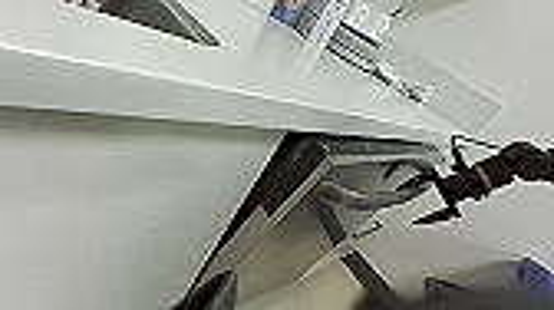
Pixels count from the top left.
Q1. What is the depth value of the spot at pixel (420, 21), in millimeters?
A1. 1327 millimeters.

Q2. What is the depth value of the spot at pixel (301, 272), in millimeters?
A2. 1176 millimeters.

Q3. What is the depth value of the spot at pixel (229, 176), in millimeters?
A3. 416 millimeters.

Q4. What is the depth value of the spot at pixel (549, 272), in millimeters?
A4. 1002 millimeters.

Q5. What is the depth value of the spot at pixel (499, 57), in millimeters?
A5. 1163 millimeters.

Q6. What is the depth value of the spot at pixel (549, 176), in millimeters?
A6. 582 millimeters.

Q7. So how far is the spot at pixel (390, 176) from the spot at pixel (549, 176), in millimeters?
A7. 289 millimeters.

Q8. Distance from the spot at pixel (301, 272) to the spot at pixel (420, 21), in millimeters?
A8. 1193 millimeters.

